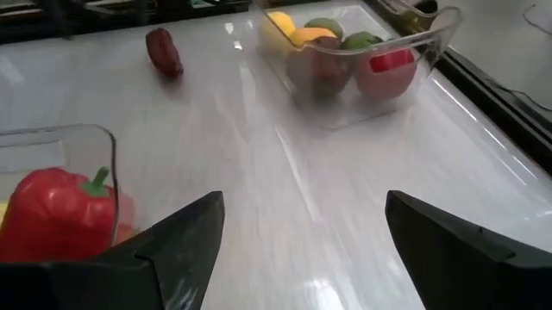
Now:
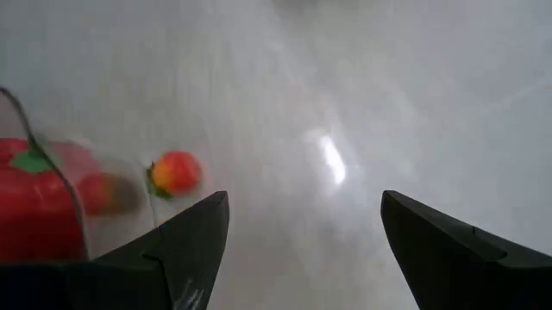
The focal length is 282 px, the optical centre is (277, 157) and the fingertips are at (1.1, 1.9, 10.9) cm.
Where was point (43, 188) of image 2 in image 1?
[92, 207]
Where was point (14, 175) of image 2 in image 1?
[73, 191]
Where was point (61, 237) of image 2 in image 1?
[91, 251]
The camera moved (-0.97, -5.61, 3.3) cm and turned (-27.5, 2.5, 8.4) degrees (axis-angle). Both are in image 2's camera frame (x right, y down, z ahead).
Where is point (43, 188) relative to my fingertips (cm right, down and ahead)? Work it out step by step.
In image 1: (92, 207)
Lens distortion: small
Without the rotation = (92, 207) rotated by (27.5, -2.5, -8.4) degrees = (72, 98)
Disparity in y = 98 - 188 = -90 px
Pixels from centre = 98 - 157 = -59 px
Depth = (focal length * move down - pixels from centre * move ahead) / disparity = (282 * (-5.61) - (-59) * 3.3) / (-90) = (-1582.02 - (-194.7)) / (-90) = -1387.32 / (-90) = 15.4 cm
Right of the camera ≈ -13.0 cm
Down from the camera ≈ 1.7 cm
From the fingertips = (right, down, depth) - fingertips = (-13.0, 1.7, 15.4) - (1.1, 1.9, 10.9) = (-14.1, -0.2, 4.5) cm
Between the fingers? no
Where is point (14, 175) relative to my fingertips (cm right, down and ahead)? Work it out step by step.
In image 1: (73, 191)
Lens distortion: small
Without the rotation = (73, 191) rotated by (27.5, -2.5, -8.4) degrees = (44, 84)
Disparity in y = 84 - 175 = -91 px
Pixels from centre = 84 - 157 = -73 px
Depth = (focal length * move down - pixels from centre * move ahead) / disparity = (282 * (-5.61) - (-73) * 3.3) / (-91) = (-1582.02 - (-240.9)) / (-91) = -1341.12 / (-91) = 14.7 cm
Right of the camera ≈ -13.9 cm
Down from the camera ≈ 0.9 cm
From the fingertips = (right, down, depth) - fingertips = (-13.9, 0.9, 14.7) - (1.1, 1.9, 10.9) = (-15.0, -1.0, 3.8) cm
Between the fingers? no
